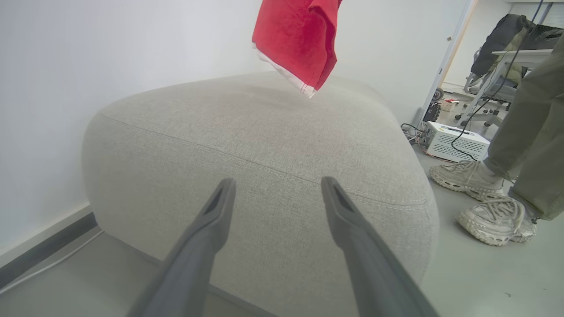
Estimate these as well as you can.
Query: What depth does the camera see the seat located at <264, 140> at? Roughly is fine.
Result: 273 mm
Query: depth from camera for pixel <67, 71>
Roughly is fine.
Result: 367 mm
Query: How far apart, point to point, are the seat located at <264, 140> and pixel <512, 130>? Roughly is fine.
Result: 832 mm
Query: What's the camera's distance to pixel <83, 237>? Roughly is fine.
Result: 469 mm
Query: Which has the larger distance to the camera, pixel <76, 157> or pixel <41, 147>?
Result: pixel <76, 157>
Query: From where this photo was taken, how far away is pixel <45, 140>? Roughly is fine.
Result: 372 mm
